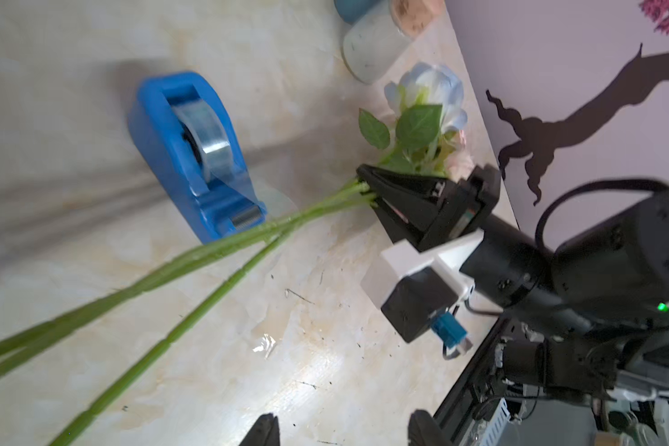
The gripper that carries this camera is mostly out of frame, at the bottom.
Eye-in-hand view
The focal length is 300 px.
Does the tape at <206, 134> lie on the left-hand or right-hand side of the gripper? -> left
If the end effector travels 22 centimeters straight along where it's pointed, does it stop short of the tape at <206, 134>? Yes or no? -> No
